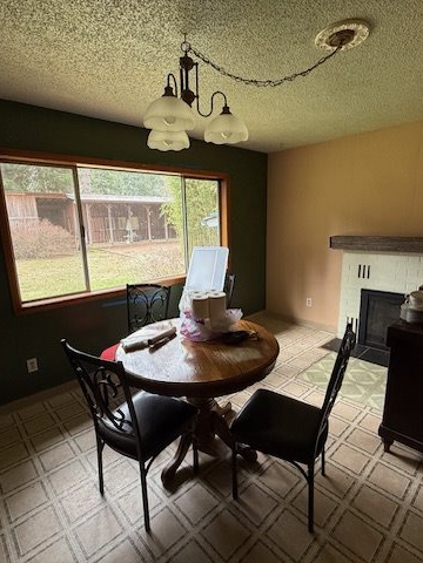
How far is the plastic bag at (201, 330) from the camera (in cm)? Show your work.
Endpoints: (179, 317), (242, 316)
Actual size ≈ 37.8 cm
Apparent size = √((242 - 179)² + (317 - 316)²) = 63 px
Focal length ≈ 290 px
Depth = focal length · actual size / apparent size = 290 · 37.8 / 63 = 174.0 cm
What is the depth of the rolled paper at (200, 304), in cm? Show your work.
Endpoints: (198, 292), (200, 320)
Actual size ≈ 16.8 cm
Apparent size = √((200 - 198)² + (320 - 292)²) = 28 px
Depth = focal length · actual size / apparent size = 290 · 16.8 / 28 = 174.0 cm
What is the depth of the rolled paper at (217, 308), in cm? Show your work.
Endpoints: (216, 292), (217, 319)
Actual size ≈ 16.6 cm
Apparent size = √((217 - 216)² + (319 - 292)²) = 27 px
Depth = focal length · actual size / apparent size = 290 · 16.6 / 27 = 178.3 cm
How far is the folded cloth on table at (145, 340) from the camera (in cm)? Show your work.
Endpoints: (121, 347), (175, 326)
Actual size ≈ 35.1 cm
Apparent size = √((175 - 121)² + (347 - 326)²) = 58 px
Depth = focal length · actual size / apparent size = 290 · 35.1 / 58 = 175.5 cm
